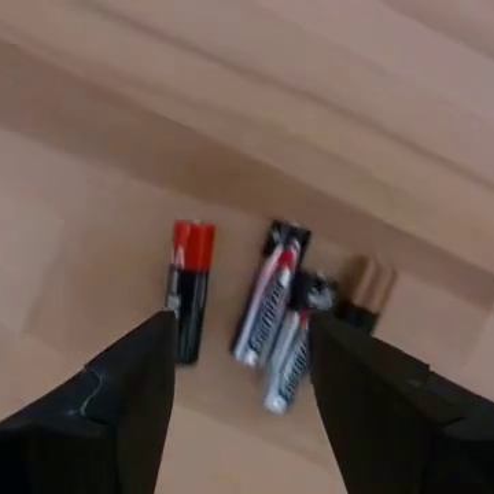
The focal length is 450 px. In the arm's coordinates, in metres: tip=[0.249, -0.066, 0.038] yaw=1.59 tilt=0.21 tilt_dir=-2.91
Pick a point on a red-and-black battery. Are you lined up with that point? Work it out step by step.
Red-and-black battery: at (188, 286)
Going straight down, the gripper lands at: (235, 281)
Gap right in the image: about -0.016 m
Gap up in the image: about 0.001 m
Image right, in the arm's axes = (cos(yaw), sin(yaw)) = (cos(1.59), sin(1.59)) = (-0.019, 1.000)
Image up, in the arm's axes = (-sin(yaw), cos(yaw)) = (-1.000, -0.019)
Move = gap right * image right + gap up * image up = -0.016 * (-0.019, 1.000) + 0.001 * (-1.000, -0.019) = (-0.001, -0.016) m
Goal = tip + move = (0.249, -0.066) + (-0.001, -0.016) = (0.248, -0.082) m
Length of the move = sqrt((-0.001)^2 + (-0.016)^2) = 0.016 m
Lined up (within 0.02 m)? 0.016 < 0.02, so yes
